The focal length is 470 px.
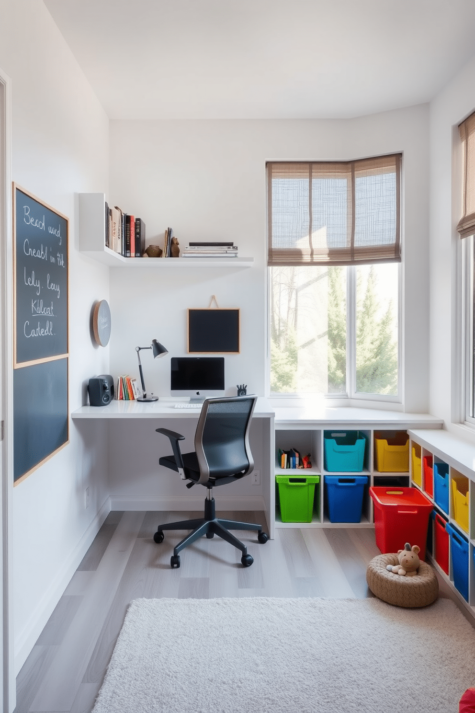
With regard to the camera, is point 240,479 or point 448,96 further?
point 240,479

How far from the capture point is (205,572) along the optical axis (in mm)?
2617

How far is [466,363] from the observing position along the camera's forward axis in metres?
3.00

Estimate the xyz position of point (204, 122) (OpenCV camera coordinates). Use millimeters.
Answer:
(-247, -1730, 3492)

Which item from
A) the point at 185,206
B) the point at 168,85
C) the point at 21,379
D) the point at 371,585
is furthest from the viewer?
the point at 185,206

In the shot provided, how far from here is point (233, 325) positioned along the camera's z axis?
354 cm

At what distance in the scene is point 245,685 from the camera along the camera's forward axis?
1.77 m

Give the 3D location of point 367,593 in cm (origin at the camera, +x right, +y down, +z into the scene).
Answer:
(67, 122, 242)

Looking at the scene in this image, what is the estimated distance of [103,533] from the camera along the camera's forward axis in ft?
10.3

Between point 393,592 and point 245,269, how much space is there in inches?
90.7

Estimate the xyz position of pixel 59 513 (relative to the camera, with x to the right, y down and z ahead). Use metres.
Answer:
(-0.92, 0.81, 2.43)

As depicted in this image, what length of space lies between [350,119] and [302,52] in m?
0.99

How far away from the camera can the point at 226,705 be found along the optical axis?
1.68 m

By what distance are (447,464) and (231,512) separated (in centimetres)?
163

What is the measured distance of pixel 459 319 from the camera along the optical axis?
119 inches

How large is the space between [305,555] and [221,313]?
1746 millimetres

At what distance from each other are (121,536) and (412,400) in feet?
7.29

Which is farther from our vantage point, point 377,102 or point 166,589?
point 377,102

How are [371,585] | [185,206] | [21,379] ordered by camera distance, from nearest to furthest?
[21,379], [371,585], [185,206]

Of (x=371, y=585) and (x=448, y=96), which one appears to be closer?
(x=371, y=585)

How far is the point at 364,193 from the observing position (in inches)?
139

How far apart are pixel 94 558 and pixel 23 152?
219 centimetres

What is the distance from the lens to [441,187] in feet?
10.4
